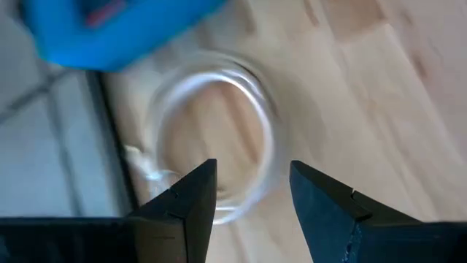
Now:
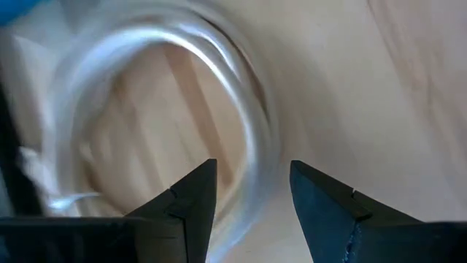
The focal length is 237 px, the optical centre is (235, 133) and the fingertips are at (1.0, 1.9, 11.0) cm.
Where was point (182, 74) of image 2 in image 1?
[230, 100]
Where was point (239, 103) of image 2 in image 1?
[263, 115]
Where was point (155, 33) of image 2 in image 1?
[213, 75]
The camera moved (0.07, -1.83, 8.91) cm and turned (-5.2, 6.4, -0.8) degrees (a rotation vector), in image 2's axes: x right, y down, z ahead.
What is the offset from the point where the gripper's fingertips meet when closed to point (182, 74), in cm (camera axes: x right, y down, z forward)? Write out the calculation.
Same point in image 1: (230, 100)
Lens distortion: small
With the camera's turn undone = (230, 100) rotated by (5.2, -6.4, 0.8) degrees = (204, 77)
Parallax in x = 204 - 182 = 22 px
Pixels from centre = 204 - 235 = -31 px
Depth = (focal length · move right - pixels from centre · move ahead) / parallax = (237 · 0.07 - (-31) · 8.91) / 22 = (16.59 - (-276.21)) / 22 = 292.8 / 22 = 13.3 cm
Right of the camera = (x - centre x) · depth / focal length = (182 - 235) · 13.3 / 237 = -3.0 cm
Down from the camera = (y - centre y) · depth / focal length = (74 - 133) · 13.3 / 237 = -3.3 cm
Offset = (right, down, depth) - fingertips = (-3.0, -3.3, 13.3) - (1.0, 1.9, 11.0) = (-4.0, -5.2, 2.3) cm
Between the fingers? no
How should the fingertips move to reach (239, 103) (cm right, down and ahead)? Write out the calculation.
Same point in image 1: (263, 115)
Lens distortion: small
With the camera's turn undone = (263, 115) rotated by (5.2, -6.4, 0.8) degrees = (237, 94)
Parallax in y = 94 - 103 = -9 px, too small to triangulate
Estimated depth ≈ 11.4 cm
Right of the camera = (x - centre x) · depth / focal length = (239 - 235) · 11.4 / 237 = 0.2 cm
Down from the camera = (y - centre y) · depth / focal length = (103 - 133) · 11.4 / 237 = -1.4 cm
Offset = (right, down, depth) - fingertips = (0.2, -1.4, 11.4) - (1.0, 1.9, 11.0) = (-0.8, -3.3, 0.4) cm
Between the fingers? no
